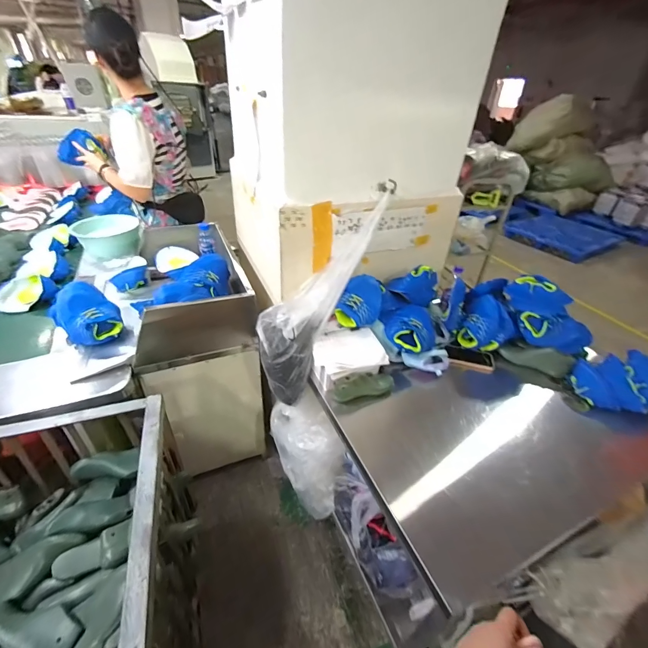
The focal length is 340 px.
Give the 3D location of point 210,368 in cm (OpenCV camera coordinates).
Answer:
(-40.7, 15.8, 120.2)

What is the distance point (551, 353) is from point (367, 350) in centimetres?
58.1

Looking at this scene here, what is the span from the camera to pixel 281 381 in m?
1.00

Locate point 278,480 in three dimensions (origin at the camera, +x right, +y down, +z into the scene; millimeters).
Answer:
(-211, 726, 1559)

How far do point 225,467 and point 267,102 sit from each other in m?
1.43

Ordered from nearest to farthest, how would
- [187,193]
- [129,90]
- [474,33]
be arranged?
1. [474,33]
2. [129,90]
3. [187,193]

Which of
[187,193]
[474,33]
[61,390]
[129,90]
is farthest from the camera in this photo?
[187,193]

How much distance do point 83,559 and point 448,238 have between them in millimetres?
1419

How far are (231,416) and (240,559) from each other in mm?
551

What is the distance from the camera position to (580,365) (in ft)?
3.31

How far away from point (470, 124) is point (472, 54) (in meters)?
0.17

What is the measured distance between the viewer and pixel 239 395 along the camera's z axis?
1.34m

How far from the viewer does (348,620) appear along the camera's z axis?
1.14 metres

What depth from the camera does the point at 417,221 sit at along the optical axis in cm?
111.8

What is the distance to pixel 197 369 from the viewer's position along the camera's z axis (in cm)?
119.1

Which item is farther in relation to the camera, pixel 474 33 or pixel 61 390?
pixel 61 390

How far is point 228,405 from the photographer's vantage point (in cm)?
136.8

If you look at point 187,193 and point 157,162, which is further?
point 187,193

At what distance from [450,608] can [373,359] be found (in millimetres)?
552

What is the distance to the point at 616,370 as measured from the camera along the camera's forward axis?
38.41 inches

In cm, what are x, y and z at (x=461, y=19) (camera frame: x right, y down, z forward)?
(36.9, -82.0, 90.4)

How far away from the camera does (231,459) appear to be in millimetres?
1531

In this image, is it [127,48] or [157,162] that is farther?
[157,162]
